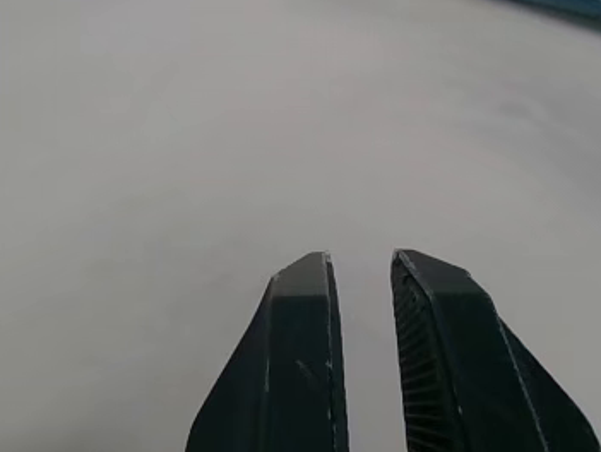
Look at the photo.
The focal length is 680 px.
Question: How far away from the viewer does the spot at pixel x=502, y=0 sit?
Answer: 342 millimeters

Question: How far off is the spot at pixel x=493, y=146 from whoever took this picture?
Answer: 244 millimeters

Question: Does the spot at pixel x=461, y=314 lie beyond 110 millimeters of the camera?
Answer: no

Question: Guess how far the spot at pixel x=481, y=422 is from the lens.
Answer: 64 millimeters

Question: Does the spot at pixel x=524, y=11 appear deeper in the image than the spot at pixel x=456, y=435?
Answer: yes

